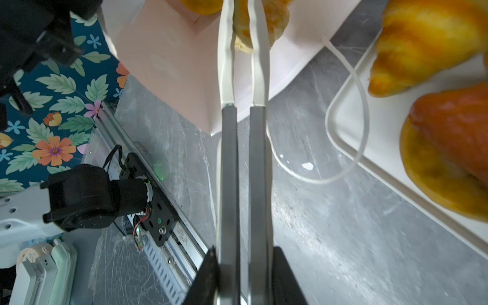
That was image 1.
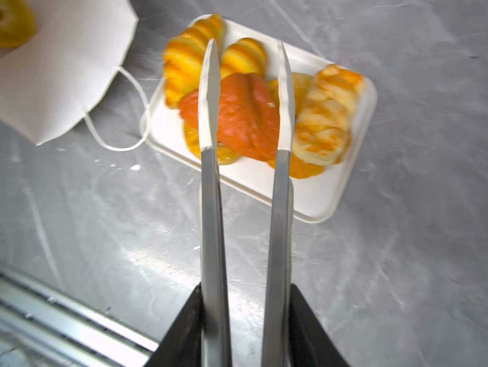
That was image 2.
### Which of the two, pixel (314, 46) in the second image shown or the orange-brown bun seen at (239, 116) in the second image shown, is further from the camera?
Pixel (314, 46) in the second image shown.

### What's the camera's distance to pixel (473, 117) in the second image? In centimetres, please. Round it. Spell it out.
Thirty centimetres.

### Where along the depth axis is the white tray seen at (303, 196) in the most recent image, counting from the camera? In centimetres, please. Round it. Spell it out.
Twenty-nine centimetres.

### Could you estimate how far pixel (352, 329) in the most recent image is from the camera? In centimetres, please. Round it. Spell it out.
Twenty-eight centimetres.

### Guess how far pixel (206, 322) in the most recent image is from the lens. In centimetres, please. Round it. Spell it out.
Eight centimetres.

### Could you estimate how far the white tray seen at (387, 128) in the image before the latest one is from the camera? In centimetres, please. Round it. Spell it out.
Twenty-one centimetres.

